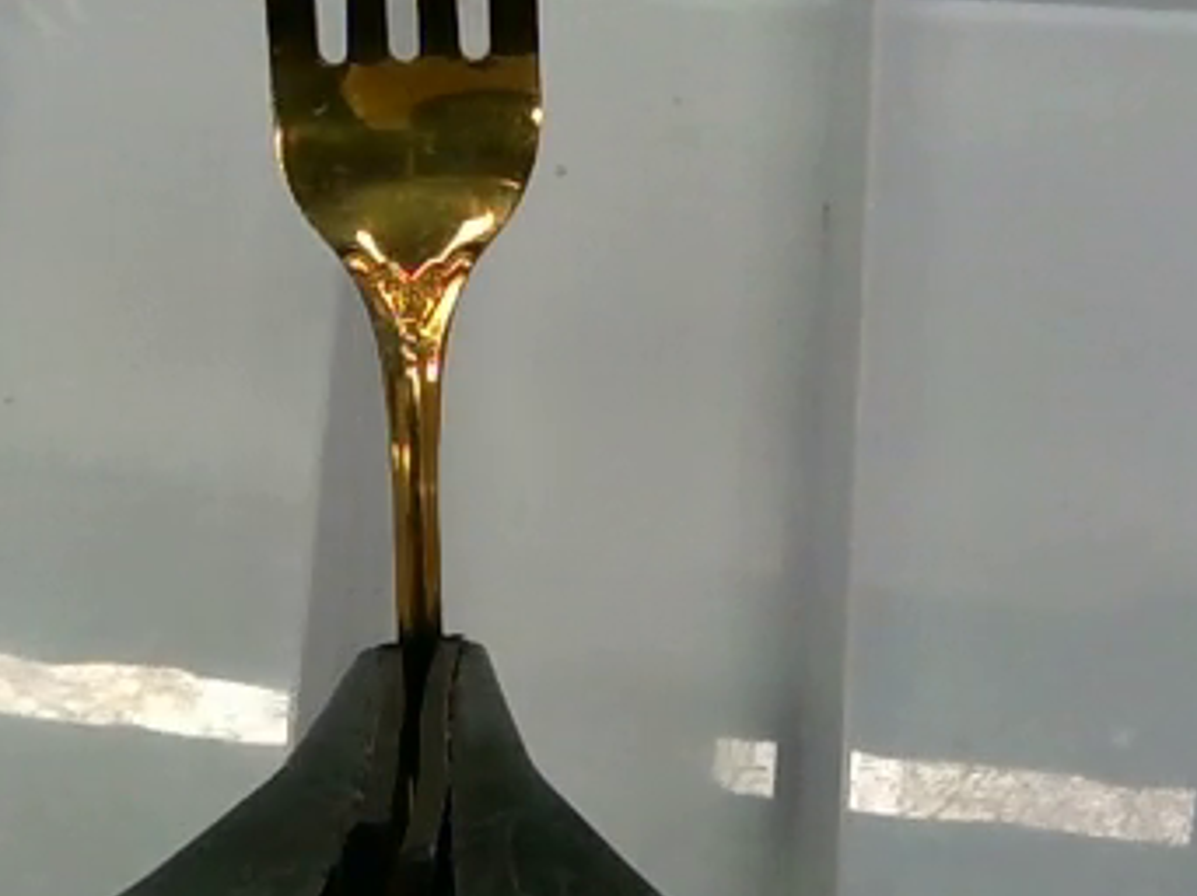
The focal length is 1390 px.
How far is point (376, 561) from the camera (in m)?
0.244
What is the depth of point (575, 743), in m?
0.232
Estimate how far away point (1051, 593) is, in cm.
23.2
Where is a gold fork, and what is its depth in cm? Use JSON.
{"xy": [411, 152], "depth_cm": 13.5}
